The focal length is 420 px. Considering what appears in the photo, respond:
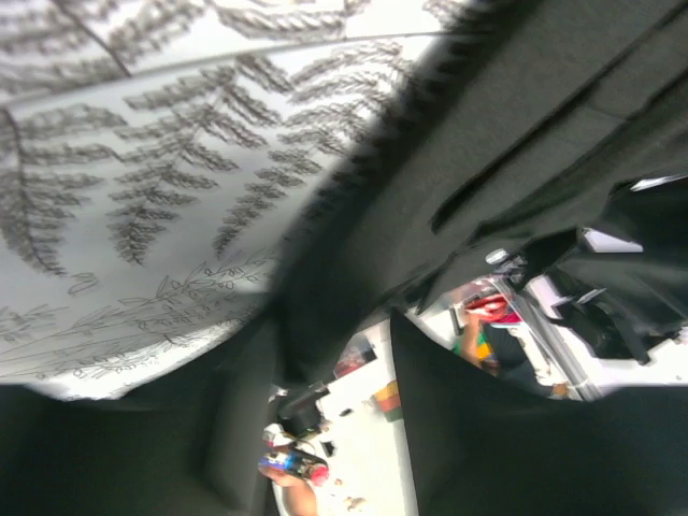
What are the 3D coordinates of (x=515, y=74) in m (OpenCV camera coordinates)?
(0.031, -0.033, 0.073)

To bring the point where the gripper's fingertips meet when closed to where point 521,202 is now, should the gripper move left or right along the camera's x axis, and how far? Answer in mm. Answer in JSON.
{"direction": "right", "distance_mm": 69}

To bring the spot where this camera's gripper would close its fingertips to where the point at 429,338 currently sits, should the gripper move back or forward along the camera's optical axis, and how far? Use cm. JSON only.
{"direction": "back", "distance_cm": 4.3}

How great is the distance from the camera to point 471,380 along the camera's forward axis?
8.1 cm

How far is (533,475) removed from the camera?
0.041 meters

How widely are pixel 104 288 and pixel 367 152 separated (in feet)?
0.186

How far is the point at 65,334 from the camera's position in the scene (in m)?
0.089

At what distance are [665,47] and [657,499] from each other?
0.097m

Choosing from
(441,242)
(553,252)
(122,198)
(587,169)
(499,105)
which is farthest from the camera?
(553,252)

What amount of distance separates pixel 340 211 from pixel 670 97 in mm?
92

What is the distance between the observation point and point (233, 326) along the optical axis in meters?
0.152

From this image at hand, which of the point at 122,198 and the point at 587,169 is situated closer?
the point at 122,198

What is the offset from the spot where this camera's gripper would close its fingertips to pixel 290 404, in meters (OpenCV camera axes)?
(-0.109, 0.334, 0.890)

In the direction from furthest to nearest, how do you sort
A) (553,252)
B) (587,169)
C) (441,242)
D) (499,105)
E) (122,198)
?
1. (553,252)
2. (441,242)
3. (587,169)
4. (499,105)
5. (122,198)

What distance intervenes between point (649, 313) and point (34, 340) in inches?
12.93

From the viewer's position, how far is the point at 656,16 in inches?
3.02

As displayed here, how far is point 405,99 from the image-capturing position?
7.1 centimetres

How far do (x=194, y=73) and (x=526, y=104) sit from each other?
0.221ft

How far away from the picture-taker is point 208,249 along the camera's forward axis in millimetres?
87

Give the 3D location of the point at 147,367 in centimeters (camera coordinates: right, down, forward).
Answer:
(-6.5, 3.7, 14.6)

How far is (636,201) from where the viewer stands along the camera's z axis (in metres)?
0.263

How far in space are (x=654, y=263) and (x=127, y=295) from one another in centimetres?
28.4

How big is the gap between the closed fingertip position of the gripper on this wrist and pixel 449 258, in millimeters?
69

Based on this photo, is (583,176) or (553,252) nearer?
(583,176)

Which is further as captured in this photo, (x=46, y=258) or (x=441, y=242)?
(x=441, y=242)

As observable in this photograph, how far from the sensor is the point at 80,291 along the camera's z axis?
0.076 metres

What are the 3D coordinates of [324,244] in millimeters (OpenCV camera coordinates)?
(-3, -5, 110)
